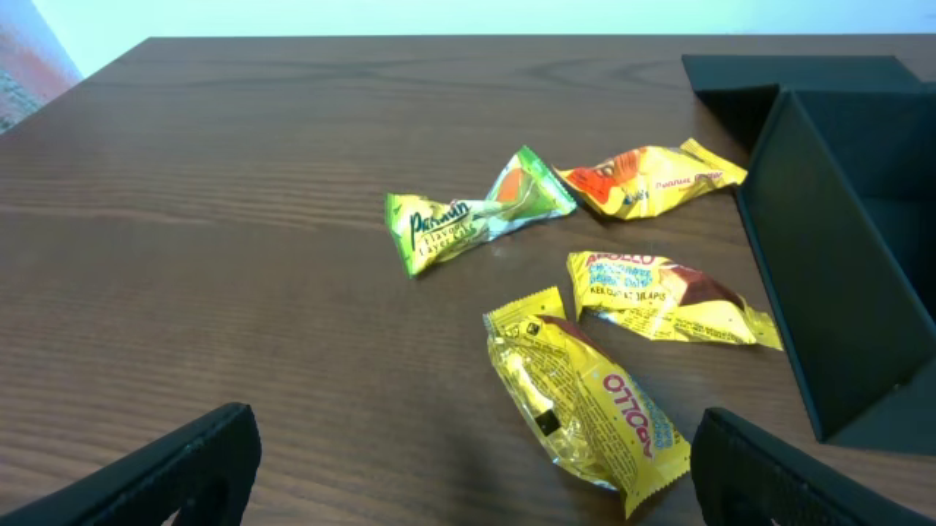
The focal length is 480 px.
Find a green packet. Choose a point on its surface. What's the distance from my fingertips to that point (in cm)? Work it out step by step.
Where the fingertips would meet: at (466, 431), depth: about 9.5 cm
Green packet: at (436, 228), depth: about 29.3 cm
Forward = object depth - fingertip depth = 29.3 - 9.5 = 19.8 cm
Right of the fingertips: about -2.0 cm
Down from the fingertips: about -5.5 cm
Total distance = sqrt(forward^2 + right^2 + down^2) = sqrt(19.8^2 + (-2.0)^2 + (-5.5)^2) = 20.6 cm
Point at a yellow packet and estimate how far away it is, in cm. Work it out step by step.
Pixel: (609, 437)
Opposite edges: (498, 309), (654, 491)
Apparent span = sqrt((654 - 498)^2 + (491 - 309)^2) = 240 px
True span: about 10.5 cm
Depth = focal length * true span / apparent span = 480 * 10.5 / 240 = 21.0 cm
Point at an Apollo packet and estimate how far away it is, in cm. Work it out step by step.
Pixel: (648, 180)
Opposite edges: (644, 146), (661, 213)
Apparent span = sqrt((661 - 644)^2 + (213 - 146)^2) = 69 px
True span: about 4.6 cm
Depth = focal length * true span / apparent span = 480 * 4.6 / 69 = 32.0 cm
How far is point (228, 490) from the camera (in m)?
0.09
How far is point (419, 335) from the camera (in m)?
0.27
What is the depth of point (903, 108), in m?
0.27
